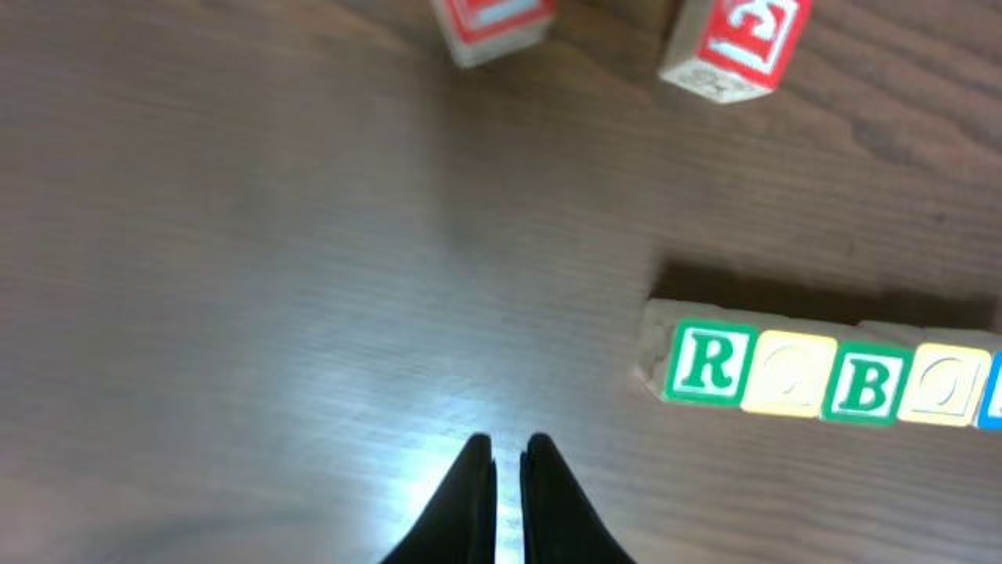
Assuming x increases rightward, does the green block at (714, 345) have a smaller x-coordinate than the image's centre pixel?
=> no
Suppose the red-lettered cube at (731, 41) moved straight down the image without any sideways drift. Would it end up in the left half of the frame?
=> no
